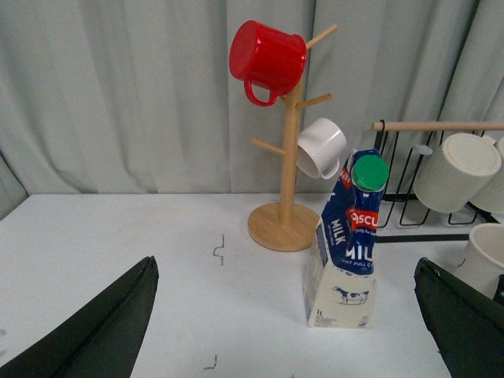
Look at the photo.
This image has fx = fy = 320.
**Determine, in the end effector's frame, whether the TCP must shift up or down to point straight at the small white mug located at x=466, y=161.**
Down

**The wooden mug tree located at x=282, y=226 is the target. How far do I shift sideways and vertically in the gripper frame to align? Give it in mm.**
Right: 41 mm, down: 233 mm

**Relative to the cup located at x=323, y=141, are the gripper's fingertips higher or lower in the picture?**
Lower

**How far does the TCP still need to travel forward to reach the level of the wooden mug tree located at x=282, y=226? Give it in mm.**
About 340 mm

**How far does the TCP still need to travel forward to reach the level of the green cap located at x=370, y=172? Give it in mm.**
About 165 mm

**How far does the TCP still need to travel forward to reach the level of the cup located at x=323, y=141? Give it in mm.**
About 351 mm

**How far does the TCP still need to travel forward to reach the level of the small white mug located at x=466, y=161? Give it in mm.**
About 296 mm

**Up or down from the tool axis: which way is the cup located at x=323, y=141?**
Down

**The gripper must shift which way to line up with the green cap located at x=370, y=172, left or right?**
Right

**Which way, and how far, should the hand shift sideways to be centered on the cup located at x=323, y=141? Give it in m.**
Right: 0.094 m

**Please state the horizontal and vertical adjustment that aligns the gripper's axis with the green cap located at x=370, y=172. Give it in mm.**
Right: 93 mm, down: 50 mm

